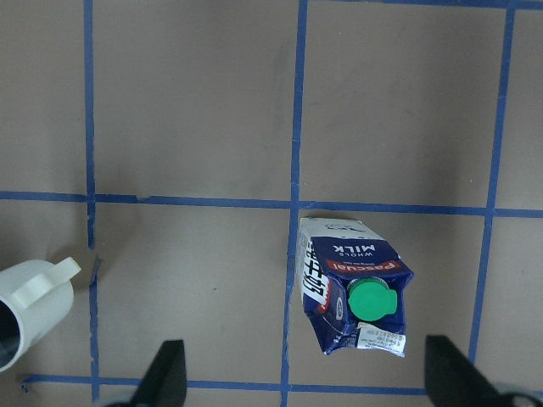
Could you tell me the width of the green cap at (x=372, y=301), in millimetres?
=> About 35 millimetres across.
